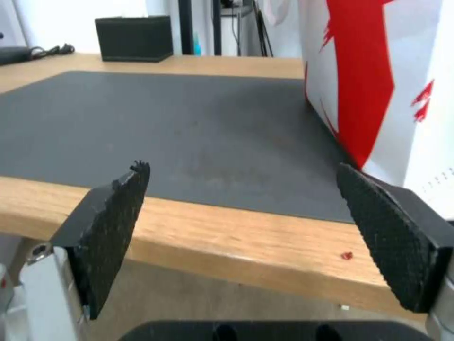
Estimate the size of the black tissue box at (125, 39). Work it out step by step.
True size ≈ 22.8 cm
Edges: (99, 40), (171, 38)
Size in the image = √((171 − 99)² + (40 − 38)²) = 72 px
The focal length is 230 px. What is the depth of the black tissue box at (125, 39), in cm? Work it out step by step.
Depth = focal length × true size ÷ size in the image = 230 × 22.8 ÷ 72 = 72.8 cm
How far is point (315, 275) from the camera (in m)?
0.195
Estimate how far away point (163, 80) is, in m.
0.574
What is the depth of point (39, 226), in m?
0.256
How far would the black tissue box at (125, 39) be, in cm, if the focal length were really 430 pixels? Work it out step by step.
Depth = focal length × true size ÷ size in the image = 430 × 22.8 ÷ 72 = 136.2 cm
